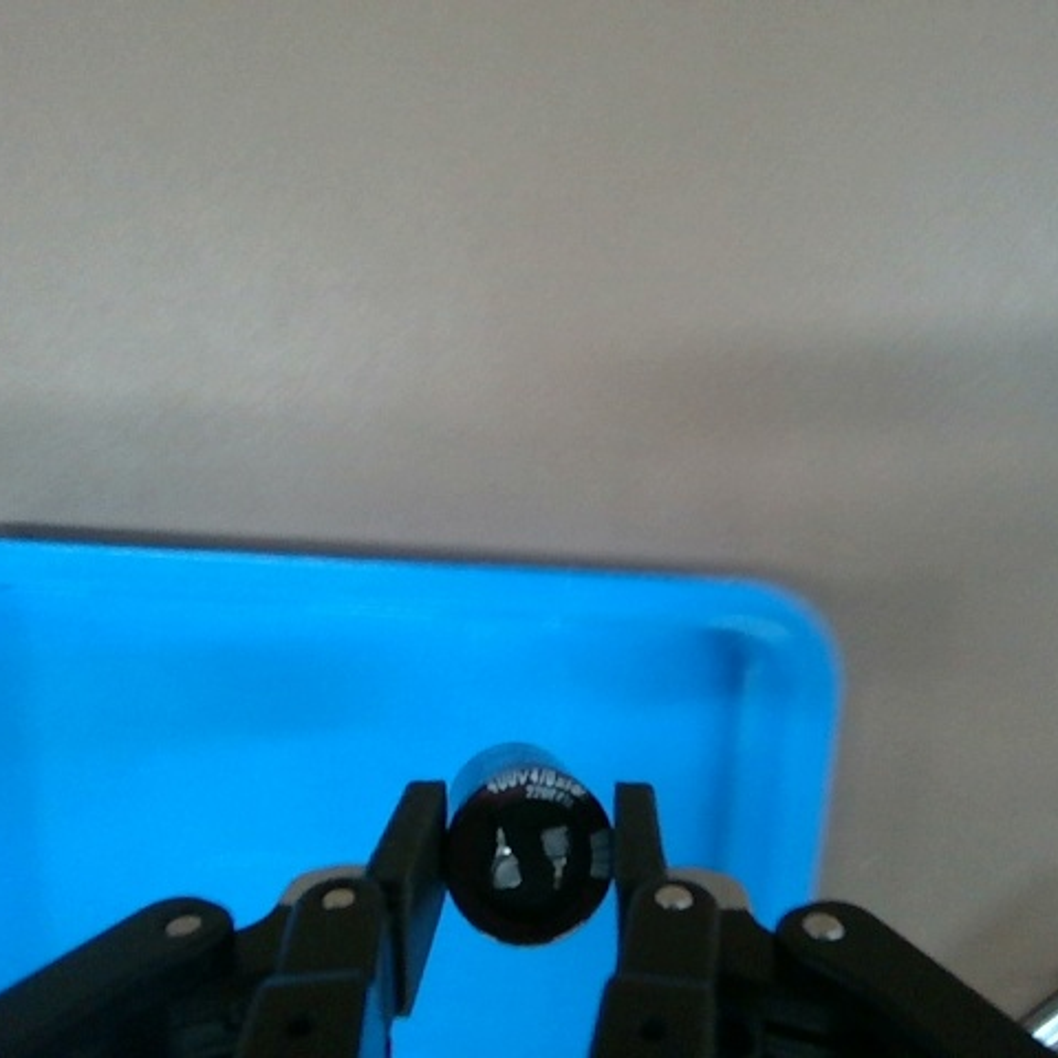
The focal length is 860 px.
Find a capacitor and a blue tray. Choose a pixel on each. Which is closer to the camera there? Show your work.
Capacitor: at (525, 834), depth ~ 14.2 cm
Blue tray: at (135, 728), depth ~ 30.8 cm
Compare the depths: 14.2 < 30.8
Closer to the camera: capacitor
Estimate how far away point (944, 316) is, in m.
0.286
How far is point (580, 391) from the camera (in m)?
0.289
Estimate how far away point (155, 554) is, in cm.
26.6
